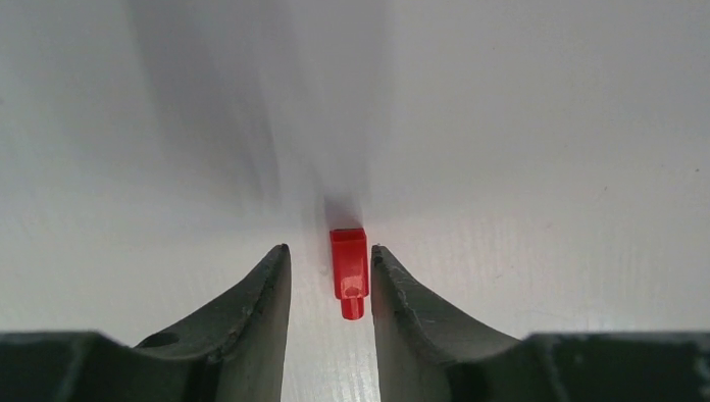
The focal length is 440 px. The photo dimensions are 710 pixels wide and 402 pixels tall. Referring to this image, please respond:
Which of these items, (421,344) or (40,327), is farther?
(40,327)

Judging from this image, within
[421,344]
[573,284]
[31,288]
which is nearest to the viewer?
[421,344]

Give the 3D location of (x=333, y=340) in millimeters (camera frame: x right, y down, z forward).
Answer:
(-9, 58, 182)

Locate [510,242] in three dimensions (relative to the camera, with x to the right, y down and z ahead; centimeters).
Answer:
(6.1, 1.6, 17.5)

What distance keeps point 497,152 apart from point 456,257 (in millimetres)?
44

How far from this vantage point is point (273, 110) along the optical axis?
150 mm

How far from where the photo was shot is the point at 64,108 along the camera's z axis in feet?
0.465

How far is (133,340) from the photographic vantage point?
0.173m

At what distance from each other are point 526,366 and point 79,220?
0.165 metres

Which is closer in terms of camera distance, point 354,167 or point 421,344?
point 421,344

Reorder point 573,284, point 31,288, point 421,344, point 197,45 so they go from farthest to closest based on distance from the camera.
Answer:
point 573,284 → point 31,288 → point 197,45 → point 421,344

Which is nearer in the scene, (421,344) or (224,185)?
(421,344)

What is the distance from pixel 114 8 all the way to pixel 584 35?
0.508 ft

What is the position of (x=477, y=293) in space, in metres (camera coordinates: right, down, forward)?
(0.050, 0.038, 0.182)

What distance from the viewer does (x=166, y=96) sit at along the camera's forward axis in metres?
0.144

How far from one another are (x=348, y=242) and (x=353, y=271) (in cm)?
1.1

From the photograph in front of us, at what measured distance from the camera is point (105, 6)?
5.26 inches

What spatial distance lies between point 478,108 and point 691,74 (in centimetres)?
7.7

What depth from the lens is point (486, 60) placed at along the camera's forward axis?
0.497ft

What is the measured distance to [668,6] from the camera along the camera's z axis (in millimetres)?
152

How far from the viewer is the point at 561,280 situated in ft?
0.602

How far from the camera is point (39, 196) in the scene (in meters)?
0.150

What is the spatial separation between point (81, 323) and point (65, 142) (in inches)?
2.89
